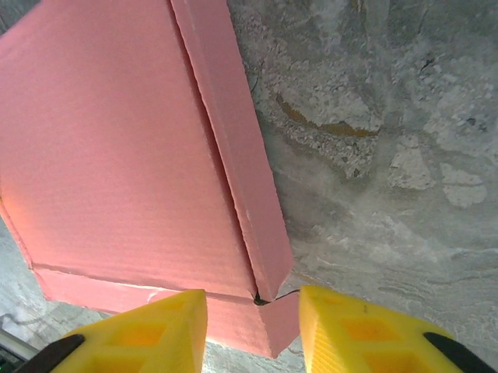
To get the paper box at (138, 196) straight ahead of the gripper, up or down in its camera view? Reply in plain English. Up, as the camera sees it.
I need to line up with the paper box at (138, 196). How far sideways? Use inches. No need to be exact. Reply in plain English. Close to 2 inches to the left.
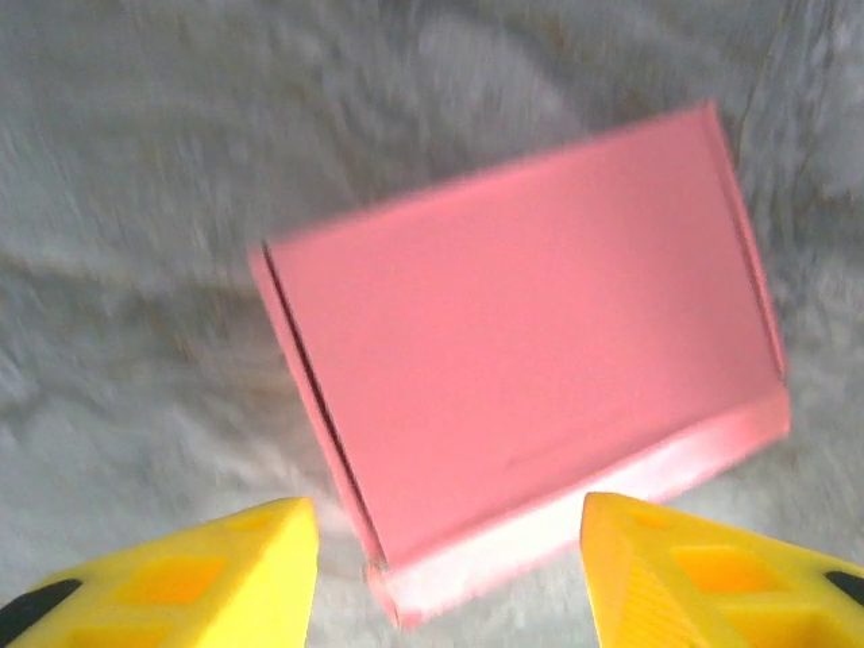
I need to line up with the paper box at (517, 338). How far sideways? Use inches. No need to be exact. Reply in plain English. Close to 1 inch to the right.
